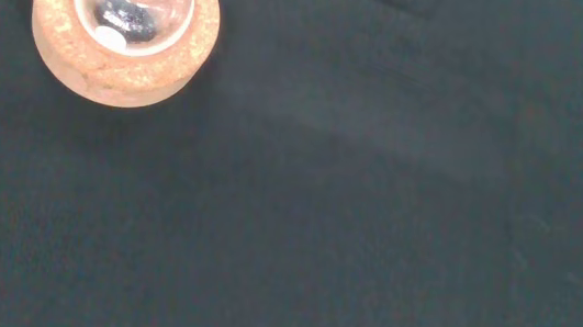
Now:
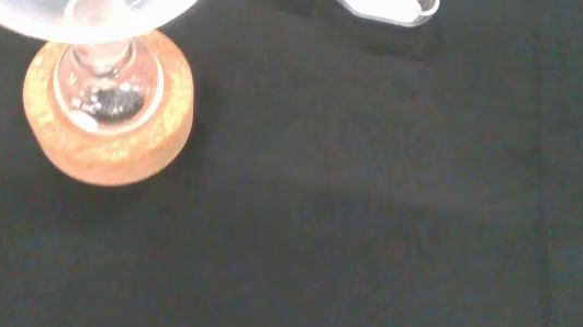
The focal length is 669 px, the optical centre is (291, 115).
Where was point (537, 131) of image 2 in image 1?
[514, 101]
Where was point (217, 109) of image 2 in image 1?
[229, 38]
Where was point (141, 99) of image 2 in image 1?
[168, 22]
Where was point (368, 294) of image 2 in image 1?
[359, 242]
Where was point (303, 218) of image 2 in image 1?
[306, 163]
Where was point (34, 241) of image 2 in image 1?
[33, 159]
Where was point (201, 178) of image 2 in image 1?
[210, 110]
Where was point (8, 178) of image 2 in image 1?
[3, 84]
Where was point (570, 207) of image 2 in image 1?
[533, 176]
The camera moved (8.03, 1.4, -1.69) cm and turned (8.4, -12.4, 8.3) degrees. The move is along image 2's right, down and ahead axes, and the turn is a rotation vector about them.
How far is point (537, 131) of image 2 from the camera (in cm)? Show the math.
In image 1: (514, 101)
Lens distortion: small
Without the rotation = (514, 101) rotated by (-8.4, 12.4, -8.3) degrees = (694, 156)
Shift in x = 694 − 537 = 157 px
Pixels from centre = 694 − 291 = 403 px
Depth = (focal length × move right − pixels from centre × move ahead) / shift = (669 × 8.03 − 403 × (-1.69)) / 157 = (5372.07 − (-681.07)) / 157 = 6053.14 / 157 = 38.6 cm
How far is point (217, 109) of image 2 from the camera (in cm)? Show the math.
In image 1: (229, 38)
Lens distortion: small
Without the rotation = (229, 38) rotated by (-8.4, 12.4, -8.3) degrees = (371, 136)
Shift in x = 371 − 217 = 154 px
Pixels from centre = 371 − 291 = 80 px
Depth = (focal length × move right − pixels from centre × move ahead) / shift = (669 × 8.03 − 80 × (-1.69)) / 154 = (5372.07 − (-135.2)) / 154 = 5507.27 / 154 = 35.8 cm
